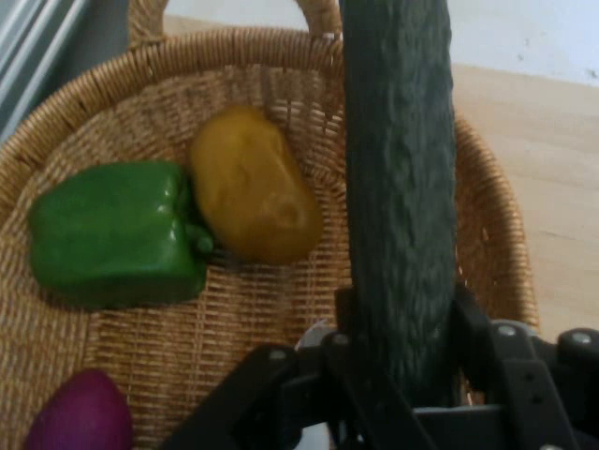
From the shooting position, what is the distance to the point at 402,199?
146mm

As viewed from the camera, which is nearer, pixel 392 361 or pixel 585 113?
pixel 392 361

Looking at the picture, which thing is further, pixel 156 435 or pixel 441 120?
pixel 156 435

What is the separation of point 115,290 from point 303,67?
0.480 ft

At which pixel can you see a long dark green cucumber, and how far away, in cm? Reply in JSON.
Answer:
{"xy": [401, 178], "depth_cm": 14.5}

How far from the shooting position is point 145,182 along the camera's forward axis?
0.28 meters

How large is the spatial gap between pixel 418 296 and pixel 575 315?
0.18 meters

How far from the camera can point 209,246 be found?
28.6 cm

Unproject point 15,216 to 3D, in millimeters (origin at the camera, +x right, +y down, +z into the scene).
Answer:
(-142, -4, 285)

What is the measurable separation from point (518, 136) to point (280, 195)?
6.03 inches

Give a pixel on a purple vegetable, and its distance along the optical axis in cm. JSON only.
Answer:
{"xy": [80, 413], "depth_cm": 25.6}

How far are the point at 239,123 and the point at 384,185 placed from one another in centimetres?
15.6

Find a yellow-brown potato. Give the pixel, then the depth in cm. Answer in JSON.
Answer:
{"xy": [253, 187], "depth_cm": 27.6}

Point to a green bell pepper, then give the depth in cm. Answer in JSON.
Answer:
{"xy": [118, 235], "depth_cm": 26.6}

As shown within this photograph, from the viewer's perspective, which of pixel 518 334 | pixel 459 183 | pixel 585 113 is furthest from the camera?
pixel 585 113

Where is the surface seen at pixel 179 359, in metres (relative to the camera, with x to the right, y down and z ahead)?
(-0.063, 0.070, 0.296)

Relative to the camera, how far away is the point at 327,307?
300 mm

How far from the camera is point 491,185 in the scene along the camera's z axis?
0.25 m

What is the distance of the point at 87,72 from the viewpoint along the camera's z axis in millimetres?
285

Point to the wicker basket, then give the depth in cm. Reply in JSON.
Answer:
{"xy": [253, 55], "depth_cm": 29.3}

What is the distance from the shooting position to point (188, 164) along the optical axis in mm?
296

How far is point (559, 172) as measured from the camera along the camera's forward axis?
32.2 centimetres
